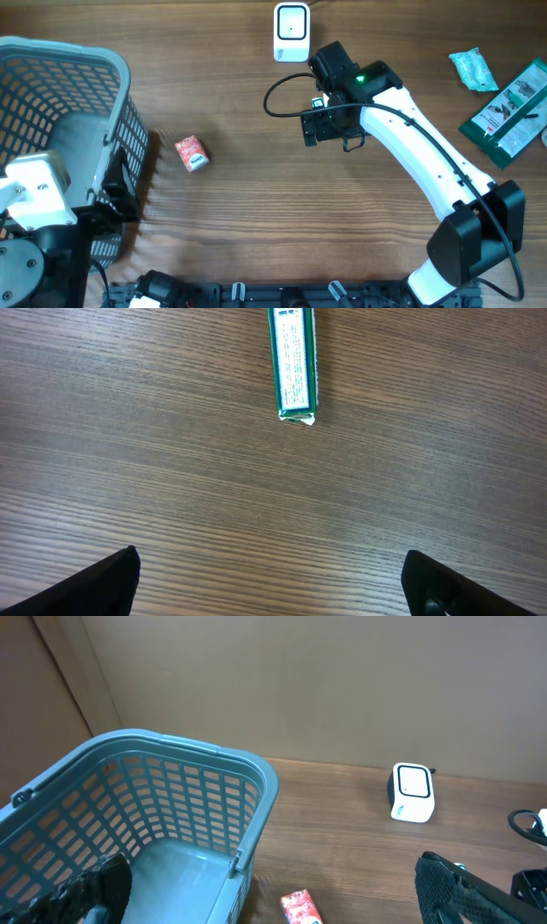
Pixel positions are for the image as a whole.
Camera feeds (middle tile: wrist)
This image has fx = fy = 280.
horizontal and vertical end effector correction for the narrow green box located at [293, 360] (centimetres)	1.3 right; 5.6 up
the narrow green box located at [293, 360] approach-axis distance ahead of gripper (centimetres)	11.3
